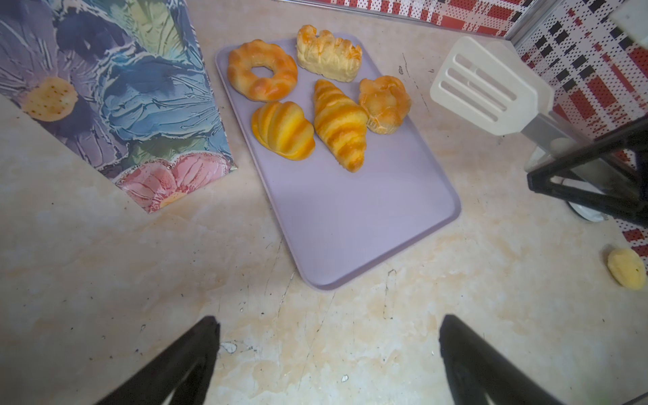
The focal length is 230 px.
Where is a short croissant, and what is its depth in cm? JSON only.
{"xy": [282, 130], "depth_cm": 29.0}
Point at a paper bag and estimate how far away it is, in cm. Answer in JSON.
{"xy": [115, 88], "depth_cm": 15.5}
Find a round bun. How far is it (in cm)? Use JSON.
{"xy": [385, 103], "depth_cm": 34.1}
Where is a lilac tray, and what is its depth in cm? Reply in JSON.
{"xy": [350, 225], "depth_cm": 30.7}
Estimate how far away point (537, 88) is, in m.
0.199
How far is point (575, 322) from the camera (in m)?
0.333
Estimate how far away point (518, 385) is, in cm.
6.0
